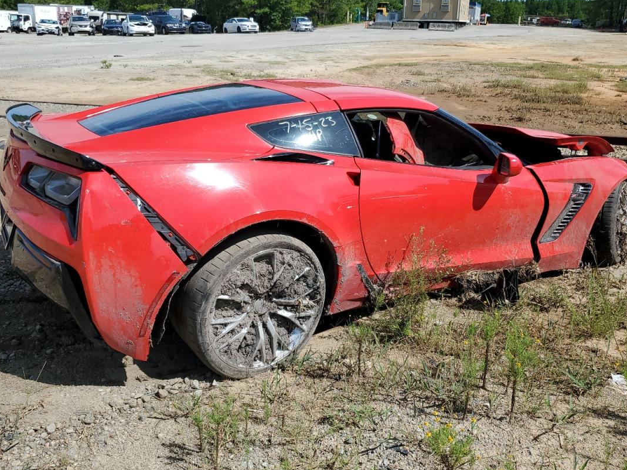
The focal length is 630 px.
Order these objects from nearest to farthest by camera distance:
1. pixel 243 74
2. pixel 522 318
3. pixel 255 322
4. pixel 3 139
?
pixel 255 322
pixel 522 318
pixel 3 139
pixel 243 74

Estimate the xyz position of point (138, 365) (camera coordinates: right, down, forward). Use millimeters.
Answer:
(-988, 736, 3566)

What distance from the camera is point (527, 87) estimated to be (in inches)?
681

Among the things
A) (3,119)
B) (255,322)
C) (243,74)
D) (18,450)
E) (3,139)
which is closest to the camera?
(18,450)

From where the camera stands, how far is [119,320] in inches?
117

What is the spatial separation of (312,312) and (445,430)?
3.58 ft

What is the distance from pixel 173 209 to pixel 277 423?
1.15m

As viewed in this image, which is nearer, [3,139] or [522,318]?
[522,318]

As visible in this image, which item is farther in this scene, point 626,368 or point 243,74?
point 243,74

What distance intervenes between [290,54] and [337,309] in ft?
86.1

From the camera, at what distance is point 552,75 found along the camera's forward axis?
67.2ft

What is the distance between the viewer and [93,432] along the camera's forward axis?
294 centimetres

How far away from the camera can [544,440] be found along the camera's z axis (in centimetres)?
299

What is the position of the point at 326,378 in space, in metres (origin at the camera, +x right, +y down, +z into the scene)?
(0.07, 0.79, 3.45)

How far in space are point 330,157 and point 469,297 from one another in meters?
1.65

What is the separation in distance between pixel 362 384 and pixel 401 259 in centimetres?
86

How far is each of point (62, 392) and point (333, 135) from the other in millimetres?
2025

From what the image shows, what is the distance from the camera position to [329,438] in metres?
2.96

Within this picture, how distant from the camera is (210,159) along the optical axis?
3.17 meters

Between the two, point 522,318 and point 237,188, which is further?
point 522,318

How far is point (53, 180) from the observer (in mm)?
3151

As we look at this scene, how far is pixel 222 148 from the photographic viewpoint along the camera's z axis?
3293mm

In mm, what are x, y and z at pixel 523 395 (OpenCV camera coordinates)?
(1122, 858, 3337)
